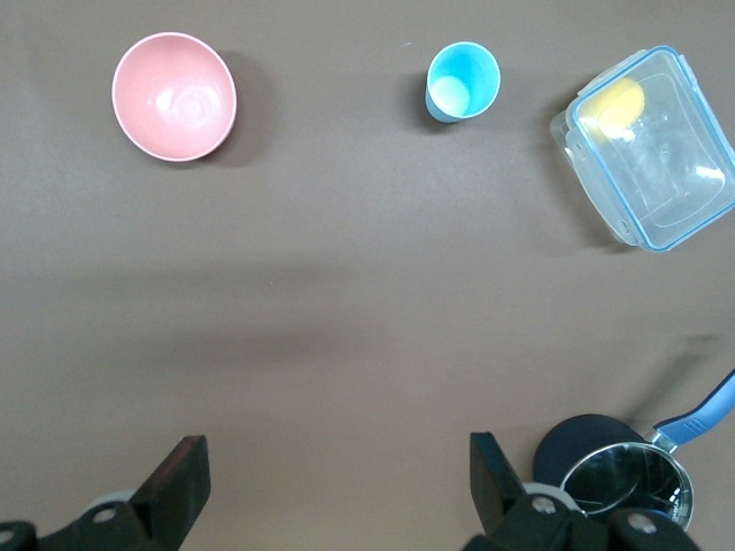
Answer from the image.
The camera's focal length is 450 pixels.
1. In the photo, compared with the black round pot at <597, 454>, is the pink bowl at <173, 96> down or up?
Up.
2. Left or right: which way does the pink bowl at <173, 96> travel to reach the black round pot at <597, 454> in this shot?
Right.
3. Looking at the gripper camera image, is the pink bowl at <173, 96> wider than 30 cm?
No.
